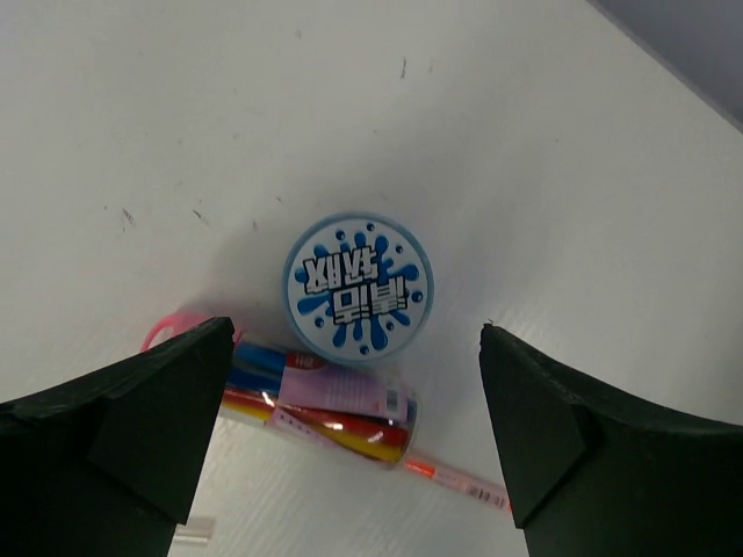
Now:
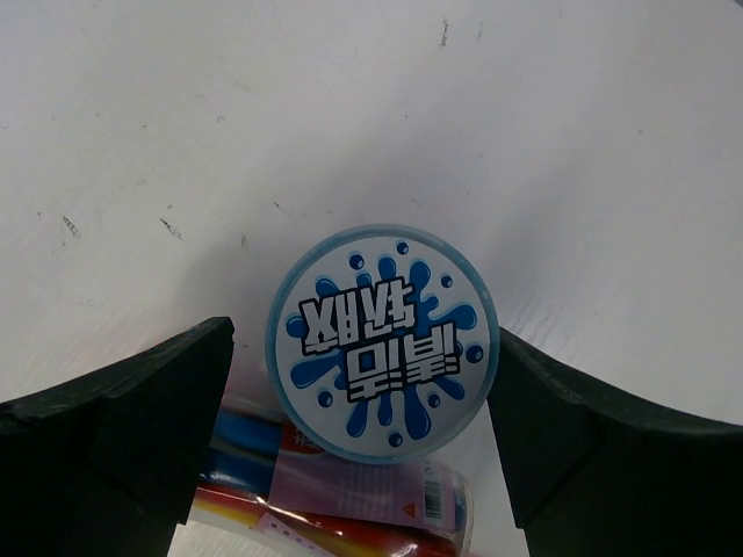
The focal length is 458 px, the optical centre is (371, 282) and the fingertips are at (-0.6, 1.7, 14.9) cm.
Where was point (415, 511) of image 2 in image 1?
[379, 406]
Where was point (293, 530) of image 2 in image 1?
[295, 419]
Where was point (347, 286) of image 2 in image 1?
[334, 250]
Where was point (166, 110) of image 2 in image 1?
[195, 129]
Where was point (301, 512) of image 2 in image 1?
[300, 406]
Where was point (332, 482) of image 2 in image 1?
[322, 386]
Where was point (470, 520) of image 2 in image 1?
[419, 420]
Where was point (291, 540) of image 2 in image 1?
[294, 428]
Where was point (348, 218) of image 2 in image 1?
[333, 207]
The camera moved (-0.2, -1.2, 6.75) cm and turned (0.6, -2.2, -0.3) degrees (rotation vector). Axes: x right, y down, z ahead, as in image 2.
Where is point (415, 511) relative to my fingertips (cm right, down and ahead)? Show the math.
Match in image 1: (379, 406)
Lens distortion: small
Corrected for the turn = (379, 406) rotated by (-0.6, 2.2, 0.3) degrees = (396, 411)
Disparity in y = 411 - 511 = -100 px
Pixels from centre = 411 - 282 = 129 px
Depth = (focal length * move down - pixels from centre * move ahead) / disparity = (458 * (-1.2) - 129 * 6.75) / (-100) = (-549.6 - 870.75) / (-100) = -1420.35 / (-100) = 14.2 cm
Right of the camera = (x - centre x) * depth / focal length = (415 - 371) * 14.2 / 458 = 1.4 cm
Down from the camera = (y - centre y) * depth / focal length = (511 - 282) * 14.2 / 458 = 7.1 cm
From the fingertips = (right, down, depth) - fingertips = (1.4, 7.1, 14.2) - (-0.6, 1.7, 14.9) = (2.0, 5.4, -0.7) cm
Would closing now pinch that exact spot? no
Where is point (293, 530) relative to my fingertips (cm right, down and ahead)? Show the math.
Match in image 1: (295, 419)
Lens distortion: small
Corrected for the turn = (295, 419) rotated by (-0.6, 2.2, 0.3) degrees = (312, 423)
Disparity in y = 423 - 530 = -107 px
Pixels from centre = 423 - 282 = 141 px
Depth = (focal length * move down - pixels from centre * move ahead) / disparity = (458 * (-1.2) - 141 * 6.75) / (-107) = (-549.6 - 951.75) / (-107) = -1501.35 / (-107) = 14.0 cm
Right of the camera = (x - centre x) * depth / focal length = (293 - 371) * 14.0 / 458 = -2.4 cm
Down from the camera = (y - centre y) * depth / focal length = (530 - 282) * 14.0 / 458 = 7.6 cm
From the fingertips = (right, down, depth) - fingertips = (-2.4, 7.6, 14.0) - (-0.6, 1.7, 14.9) = (-1.8, 5.9, -0.9) cm
Would closing now pinch that exact spot? no
